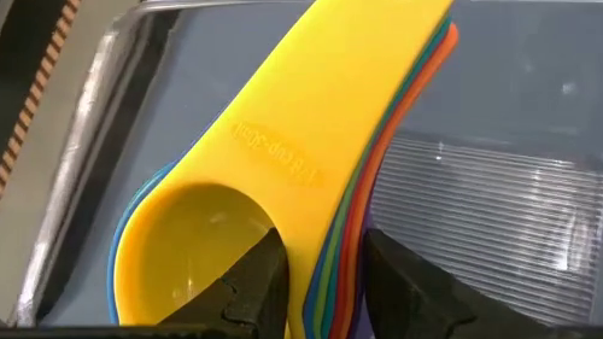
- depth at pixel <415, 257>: 85 mm.
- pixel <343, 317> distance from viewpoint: 99 mm.
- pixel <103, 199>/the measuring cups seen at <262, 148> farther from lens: Pixel <103, 199>.
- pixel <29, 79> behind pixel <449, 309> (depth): 1577 mm.
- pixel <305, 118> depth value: 98 mm.
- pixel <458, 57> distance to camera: 220 mm.
